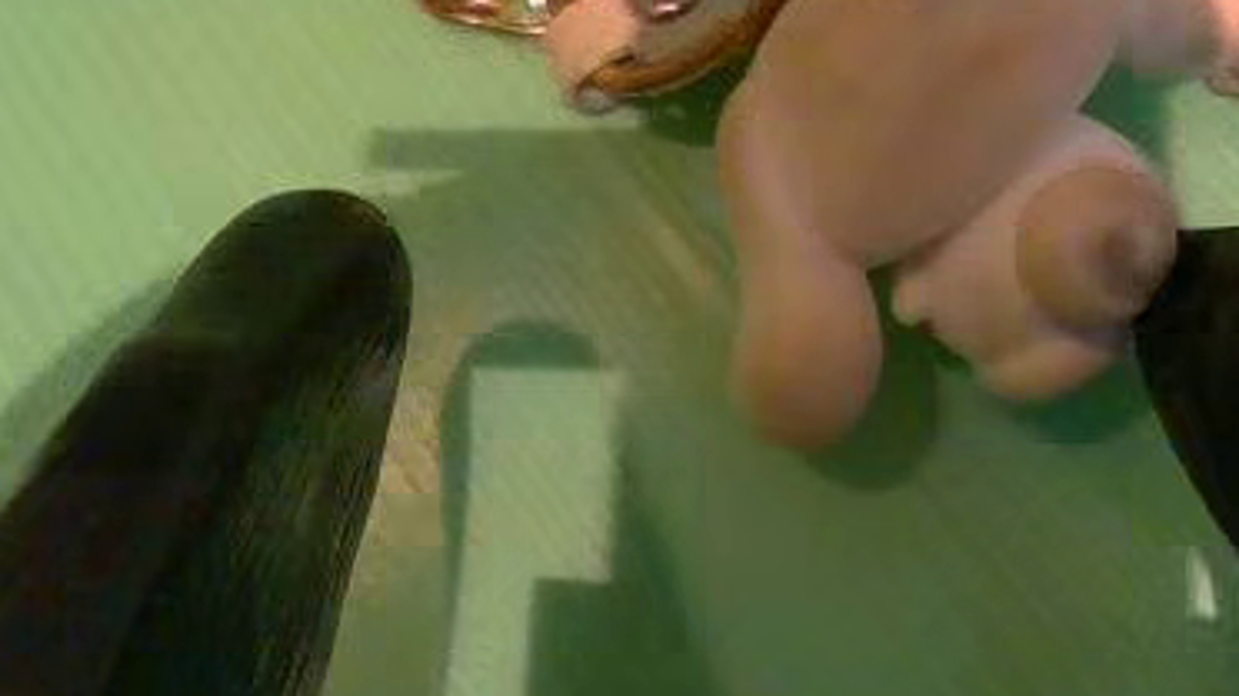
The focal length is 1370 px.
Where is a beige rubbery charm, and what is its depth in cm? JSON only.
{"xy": [910, 131], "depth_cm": 9.9}
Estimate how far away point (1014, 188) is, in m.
0.100
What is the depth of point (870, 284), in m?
0.117
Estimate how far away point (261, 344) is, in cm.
7.6
